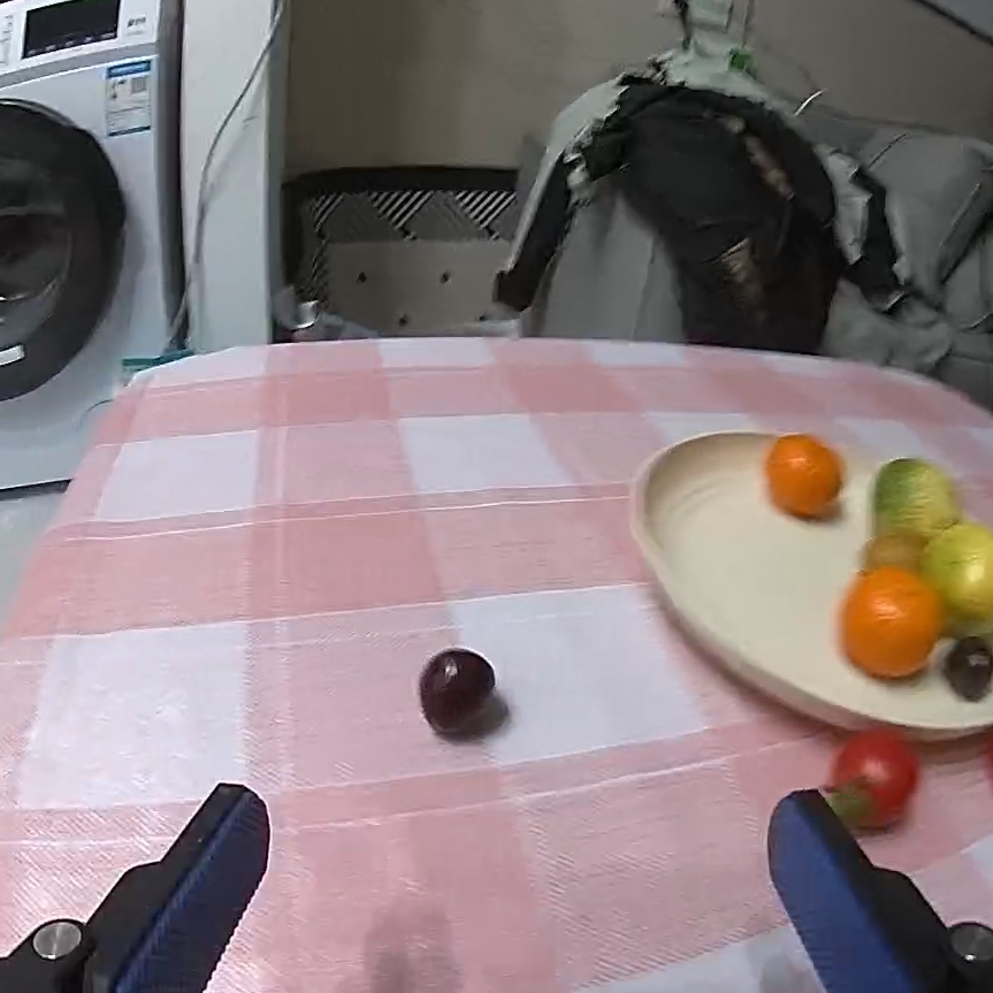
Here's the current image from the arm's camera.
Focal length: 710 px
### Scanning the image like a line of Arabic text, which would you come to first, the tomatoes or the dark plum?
the tomatoes

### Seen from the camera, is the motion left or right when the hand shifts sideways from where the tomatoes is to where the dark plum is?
left

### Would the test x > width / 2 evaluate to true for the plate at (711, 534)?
yes

